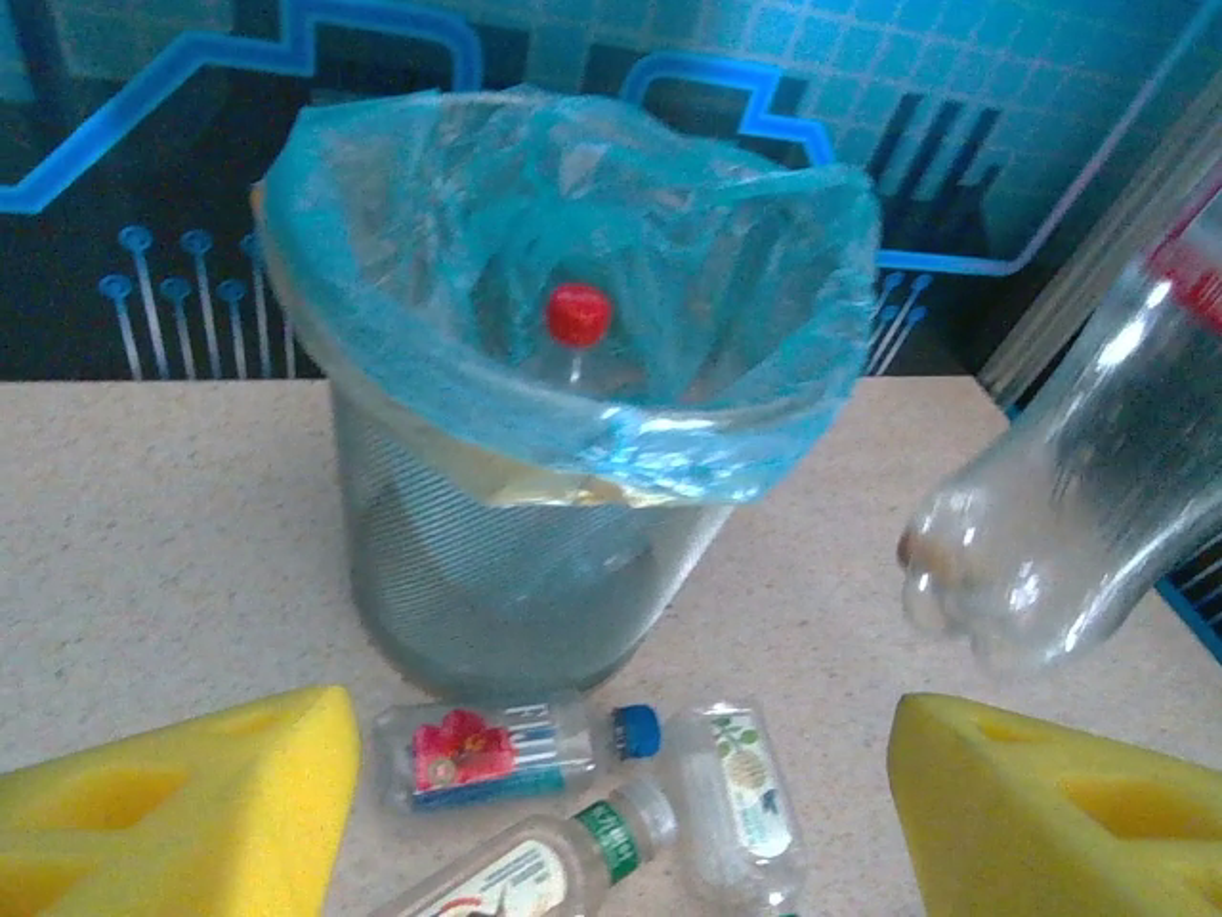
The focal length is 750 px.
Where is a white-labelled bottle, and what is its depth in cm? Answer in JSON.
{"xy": [739, 841], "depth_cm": 38.8}
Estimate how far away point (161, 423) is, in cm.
54.9
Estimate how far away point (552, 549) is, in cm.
32.1
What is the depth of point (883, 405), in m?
0.802
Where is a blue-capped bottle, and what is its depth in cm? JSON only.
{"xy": [443, 755], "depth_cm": 38.3}
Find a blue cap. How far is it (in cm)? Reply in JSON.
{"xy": [638, 730], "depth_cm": 43.6}
